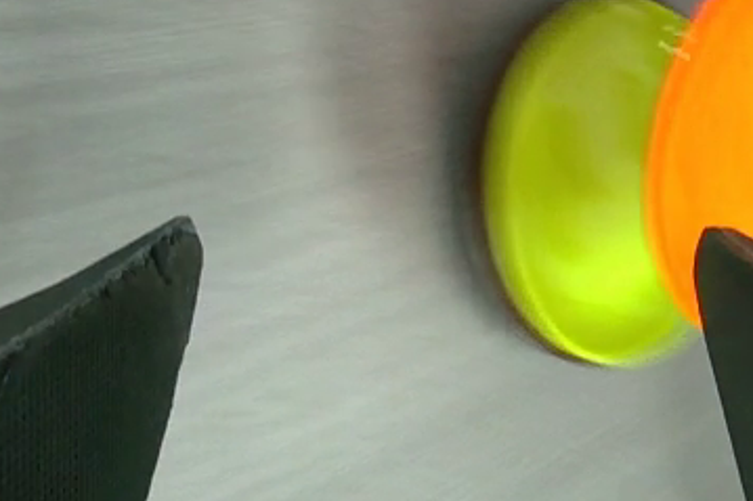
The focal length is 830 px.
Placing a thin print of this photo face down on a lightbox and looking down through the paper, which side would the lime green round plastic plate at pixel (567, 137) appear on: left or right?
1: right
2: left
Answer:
2
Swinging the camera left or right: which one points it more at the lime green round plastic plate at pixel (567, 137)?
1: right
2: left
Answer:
1
